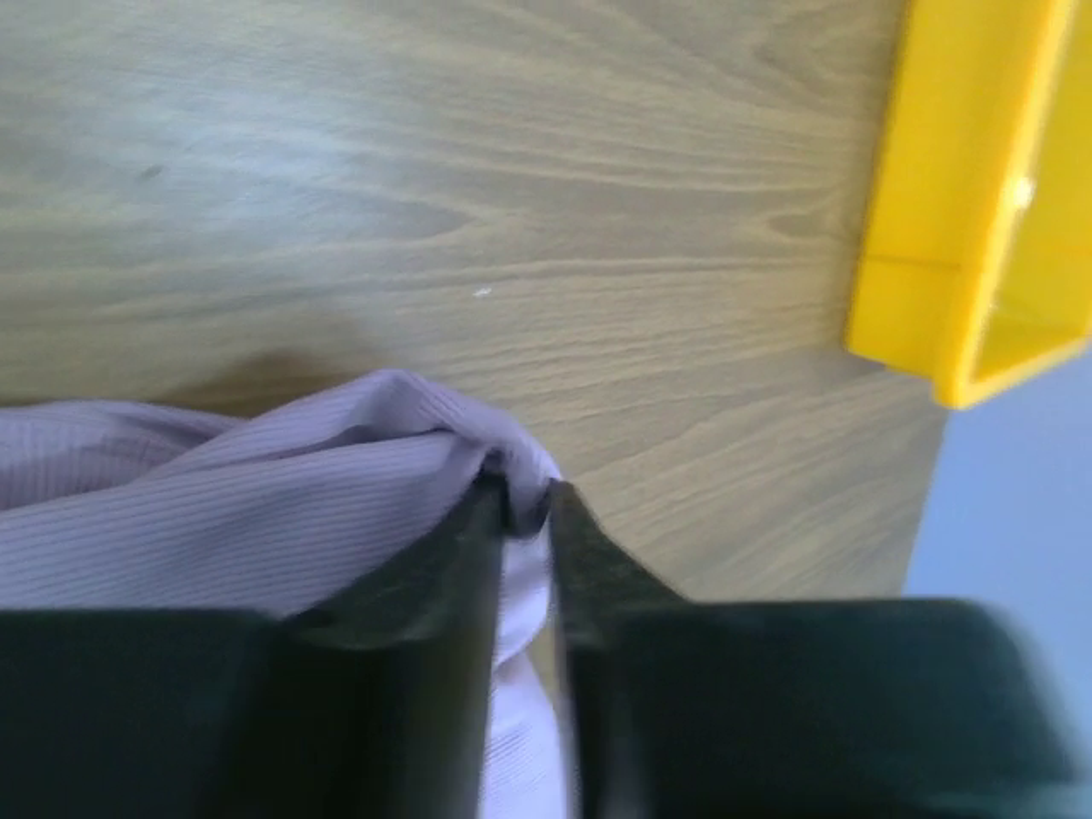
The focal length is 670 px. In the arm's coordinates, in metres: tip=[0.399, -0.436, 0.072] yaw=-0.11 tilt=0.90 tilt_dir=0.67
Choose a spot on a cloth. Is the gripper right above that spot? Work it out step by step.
Cloth: pixel (139, 504)
Spot straight below the gripper: (524, 491)
Error right in the image ~ -0.069 m
Error up in the image ~ 0.008 m
Image right, in the arm's axes = (cos(yaw), sin(yaw)) = (cos(-0.11), sin(-0.11)) = (0.994, -0.110)
Image up, in the arm's axes = (-sin(yaw), cos(yaw)) = (0.110, 0.994)
Move = error right * image right + error up * image up = -0.069 * (0.994, -0.110) + 0.008 * (0.110, 0.994) = (-0.068, 0.016) m
Goal = tip + move = (0.399, -0.436) + (-0.068, 0.016) = (0.331, -0.420) m
Distance to move = sqrt((-0.068)**2 + 0.016**2) = 0.070 m
Lined up (within 0.02 m)? 0.070 >= 0.02, so no
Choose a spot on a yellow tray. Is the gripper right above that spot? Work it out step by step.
Yellow tray: pixel (973, 299)
Spot straight below the gripper: (524, 491)
Error right in the image ~ 0.231 m
Error up in the image ~ 0.024 m
Image right, in the arm's axes = (cos(yaw), sin(yaw)) = (cos(-0.11), sin(-0.11)) = (0.994, -0.110)
Image up, in the arm's axes = (-sin(yaw), cos(yaw)) = (0.110, 0.994)
Move = error right * image right + error up * image up = 0.231 * (0.994, -0.110) + 0.024 * (0.110, 0.994) = (0.232, -0.002) m
Goal = tip + move = (0.399, -0.436) + (0.232, -0.002) = (0.631, -0.438) m
Distance to move = sqrt(0.232**2 + (-0.002)**2) = 0.232 m
Lined up (within 0.02 m)? 0.232 >= 0.02, so no
